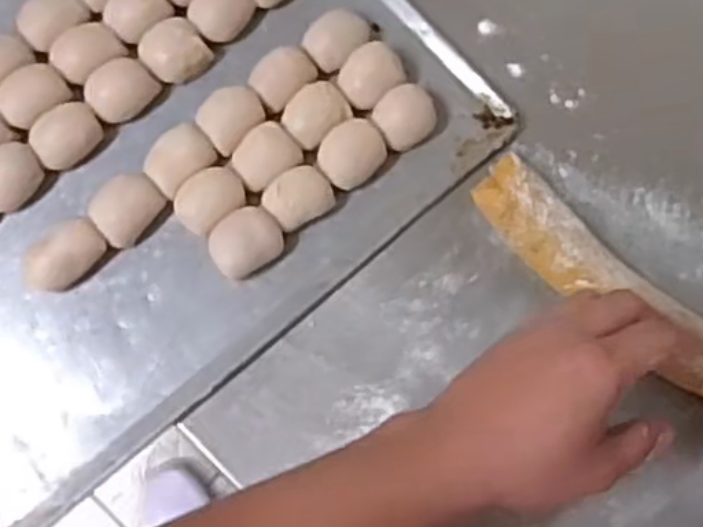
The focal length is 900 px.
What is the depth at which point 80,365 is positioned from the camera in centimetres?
60.2

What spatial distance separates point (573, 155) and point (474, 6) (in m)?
0.134

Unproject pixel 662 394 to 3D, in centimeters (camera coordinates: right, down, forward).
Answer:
(19.5, 8.2, 56.7)

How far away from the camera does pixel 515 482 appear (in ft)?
1.438

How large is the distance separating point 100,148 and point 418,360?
25.9cm

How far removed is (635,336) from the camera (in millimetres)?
455

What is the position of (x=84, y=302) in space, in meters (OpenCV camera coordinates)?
(-0.176, 0.025, 0.603)

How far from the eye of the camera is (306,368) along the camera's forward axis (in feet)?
1.938

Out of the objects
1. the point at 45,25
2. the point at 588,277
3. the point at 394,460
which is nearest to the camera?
the point at 394,460

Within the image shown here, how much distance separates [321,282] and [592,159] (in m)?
0.205

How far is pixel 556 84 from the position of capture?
62.6cm

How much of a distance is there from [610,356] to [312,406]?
215mm

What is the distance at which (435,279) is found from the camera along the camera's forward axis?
0.596m

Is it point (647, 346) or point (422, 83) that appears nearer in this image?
point (647, 346)

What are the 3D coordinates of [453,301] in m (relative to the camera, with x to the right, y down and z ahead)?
(0.068, 0.024, 0.593)

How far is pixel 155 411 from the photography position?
58.2 cm

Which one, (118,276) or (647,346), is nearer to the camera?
(647,346)

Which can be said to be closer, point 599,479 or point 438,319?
point 599,479

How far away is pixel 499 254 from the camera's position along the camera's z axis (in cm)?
59.9

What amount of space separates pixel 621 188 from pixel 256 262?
0.829ft

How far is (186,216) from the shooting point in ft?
1.969

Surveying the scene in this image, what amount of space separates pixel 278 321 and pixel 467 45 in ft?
0.784

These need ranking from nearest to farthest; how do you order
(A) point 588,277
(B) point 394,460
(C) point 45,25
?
(B) point 394,460 → (A) point 588,277 → (C) point 45,25
